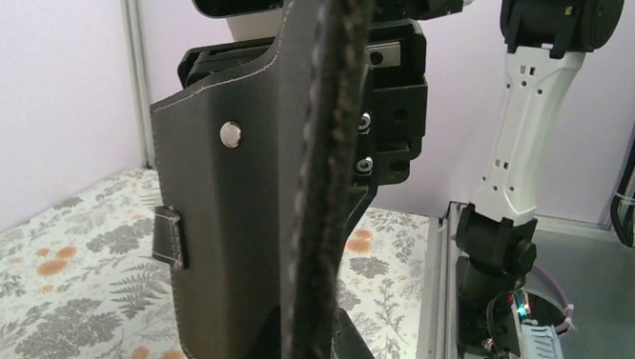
Of the surface at (104,284) and the surface at (497,163), the camera is farther from the surface at (104,284).
Of the pair the surface at (189,2) and the surface at (47,309), the one farther out is the surface at (189,2).
From where the picture was taken, the surface at (140,235) is about 70 cm away.
From the camera's viewpoint, the farther of the surface at (32,331) and the surface at (584,37) is the surface at (32,331).
